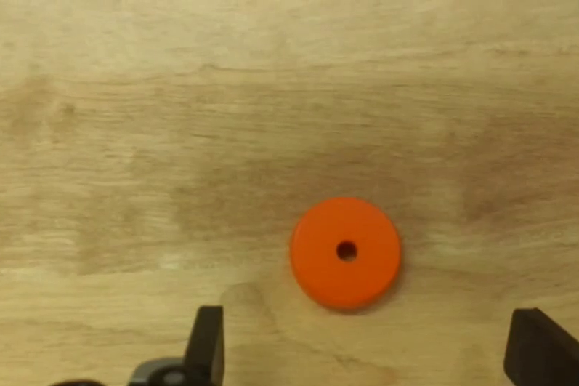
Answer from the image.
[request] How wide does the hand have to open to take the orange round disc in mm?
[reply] ~36 mm
